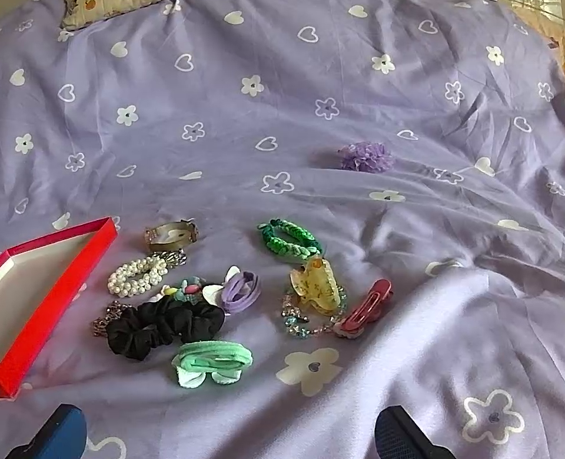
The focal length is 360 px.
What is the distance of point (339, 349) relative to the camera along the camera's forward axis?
0.226 meters

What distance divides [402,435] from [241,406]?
0.121 meters

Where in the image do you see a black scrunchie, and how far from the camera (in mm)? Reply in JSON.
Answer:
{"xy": [163, 324], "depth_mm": 238}

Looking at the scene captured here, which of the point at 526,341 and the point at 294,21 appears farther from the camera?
the point at 294,21

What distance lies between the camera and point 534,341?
0.206m

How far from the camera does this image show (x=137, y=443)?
0.515 ft

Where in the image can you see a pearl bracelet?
(136, 273)

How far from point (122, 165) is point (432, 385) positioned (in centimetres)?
60.2

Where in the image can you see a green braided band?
(288, 240)

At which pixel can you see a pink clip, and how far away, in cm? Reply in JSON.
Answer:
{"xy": [365, 305], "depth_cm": 25.4}

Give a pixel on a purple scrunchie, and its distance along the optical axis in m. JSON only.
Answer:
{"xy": [365, 157], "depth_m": 0.478}

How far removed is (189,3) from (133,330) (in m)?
0.675

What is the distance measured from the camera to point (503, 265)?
29.0 centimetres

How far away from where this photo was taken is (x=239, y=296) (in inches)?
11.07

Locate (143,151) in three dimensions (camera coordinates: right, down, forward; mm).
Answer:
(-249, -152, 626)

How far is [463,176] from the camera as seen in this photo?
1.579 feet

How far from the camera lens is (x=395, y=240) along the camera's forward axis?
33.9 centimetres

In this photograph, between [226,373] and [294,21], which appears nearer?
[226,373]

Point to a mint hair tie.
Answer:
(212, 362)

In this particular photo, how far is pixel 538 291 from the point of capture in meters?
0.244

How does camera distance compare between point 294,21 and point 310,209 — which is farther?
point 294,21

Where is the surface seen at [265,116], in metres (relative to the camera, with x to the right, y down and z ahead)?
(-0.026, -0.209, 0.643)

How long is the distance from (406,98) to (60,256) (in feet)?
2.018
